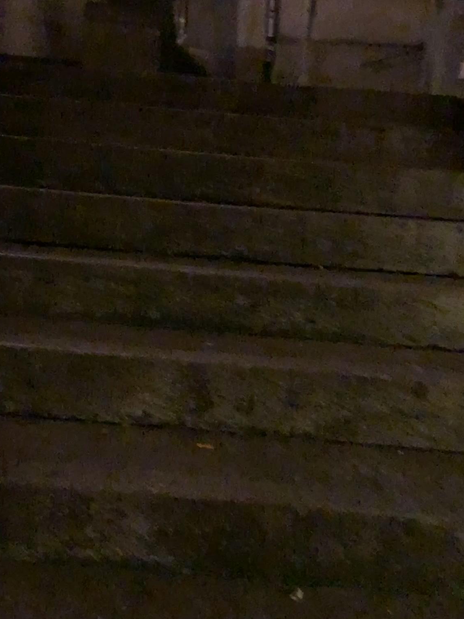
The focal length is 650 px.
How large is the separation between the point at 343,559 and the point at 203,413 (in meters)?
0.45

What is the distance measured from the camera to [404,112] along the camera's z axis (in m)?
2.91

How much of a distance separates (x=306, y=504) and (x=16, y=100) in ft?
7.25

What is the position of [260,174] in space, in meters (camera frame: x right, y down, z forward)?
(0.10, -0.48, 2.31)

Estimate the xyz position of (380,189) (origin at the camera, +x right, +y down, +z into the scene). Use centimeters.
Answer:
(53, -43, 236)

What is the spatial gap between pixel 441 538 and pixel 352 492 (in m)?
0.18

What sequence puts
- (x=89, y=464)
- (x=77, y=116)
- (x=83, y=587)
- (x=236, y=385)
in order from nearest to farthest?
(x=83, y=587) → (x=89, y=464) → (x=236, y=385) → (x=77, y=116)

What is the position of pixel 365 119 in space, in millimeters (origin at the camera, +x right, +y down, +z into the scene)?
(575, -823, 2837)

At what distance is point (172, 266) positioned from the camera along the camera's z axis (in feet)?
5.77

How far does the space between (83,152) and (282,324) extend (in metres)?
1.12

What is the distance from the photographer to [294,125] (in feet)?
8.75

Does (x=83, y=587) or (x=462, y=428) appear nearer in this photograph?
(x=83, y=587)

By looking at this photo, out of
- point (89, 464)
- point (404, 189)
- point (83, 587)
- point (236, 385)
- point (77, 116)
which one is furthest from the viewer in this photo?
point (77, 116)

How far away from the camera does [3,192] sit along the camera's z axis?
7.00 ft

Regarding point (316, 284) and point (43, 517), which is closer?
point (43, 517)

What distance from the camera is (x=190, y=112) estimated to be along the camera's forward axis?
271 cm

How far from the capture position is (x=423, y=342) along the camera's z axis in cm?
172

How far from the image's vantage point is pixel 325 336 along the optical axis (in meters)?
1.70

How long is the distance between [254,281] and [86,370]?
54 centimetres

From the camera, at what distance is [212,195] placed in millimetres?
2187

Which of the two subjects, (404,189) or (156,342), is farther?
(404,189)

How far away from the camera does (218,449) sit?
1.37 m

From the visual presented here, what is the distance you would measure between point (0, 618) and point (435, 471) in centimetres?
88
